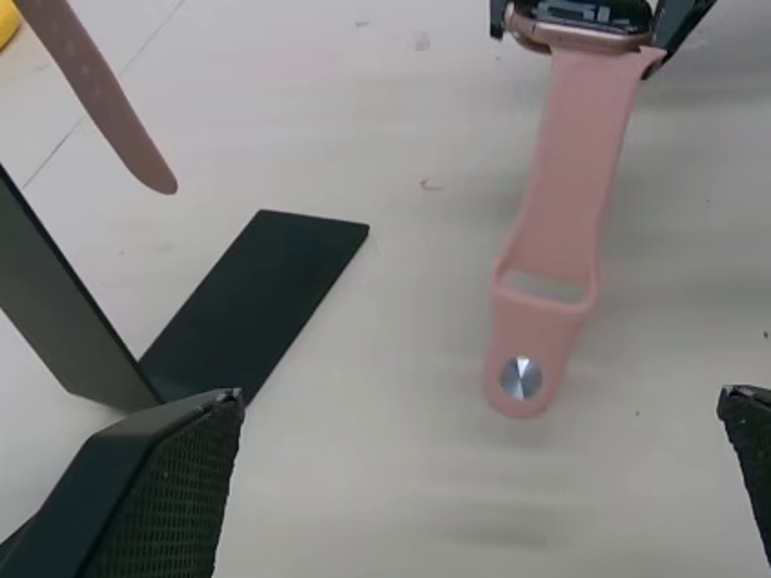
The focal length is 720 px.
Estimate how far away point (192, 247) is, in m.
0.325
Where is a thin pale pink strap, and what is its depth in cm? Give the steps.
Position in the image: (553, 243)
Edges: (510, 414), (607, 55)
Apparent size = √((607 − 510)² + (414 − 55)²) = 372 px
True size ≈ 9.6 cm
Depth = focal length × true size ÷ apparent size = 720 × 9.6 ÷ 372 = 18.6 cm
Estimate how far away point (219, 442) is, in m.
0.096
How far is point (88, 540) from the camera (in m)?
0.061
